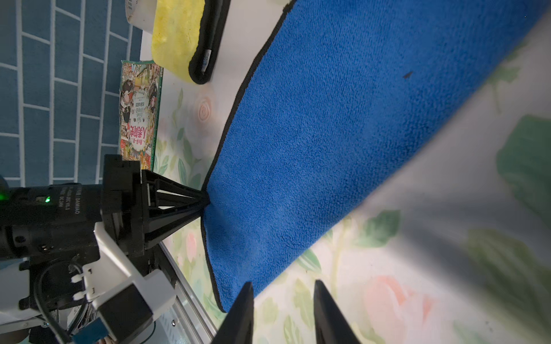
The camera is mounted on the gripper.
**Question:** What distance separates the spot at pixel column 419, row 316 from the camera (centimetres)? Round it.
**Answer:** 12 cm.

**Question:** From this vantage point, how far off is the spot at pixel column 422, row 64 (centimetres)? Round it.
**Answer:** 11 cm.

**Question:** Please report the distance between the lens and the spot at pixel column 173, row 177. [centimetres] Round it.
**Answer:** 34 cm.

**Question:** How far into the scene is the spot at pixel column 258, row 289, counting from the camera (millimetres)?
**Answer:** 200 mm.

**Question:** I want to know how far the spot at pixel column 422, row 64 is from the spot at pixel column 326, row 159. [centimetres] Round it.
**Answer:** 8 cm.

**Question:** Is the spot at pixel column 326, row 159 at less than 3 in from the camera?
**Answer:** No.

